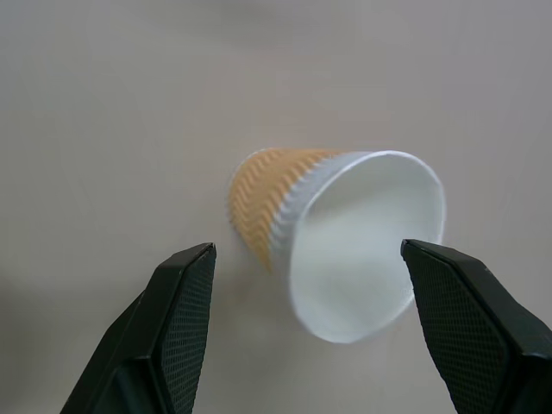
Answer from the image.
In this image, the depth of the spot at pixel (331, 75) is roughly 18.9 cm.
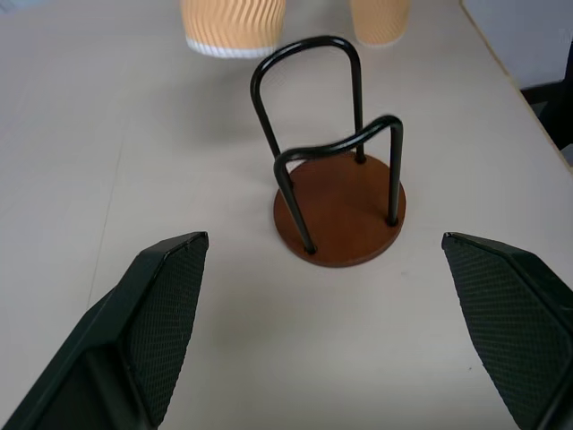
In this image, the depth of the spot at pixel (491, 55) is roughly 31.3 cm.
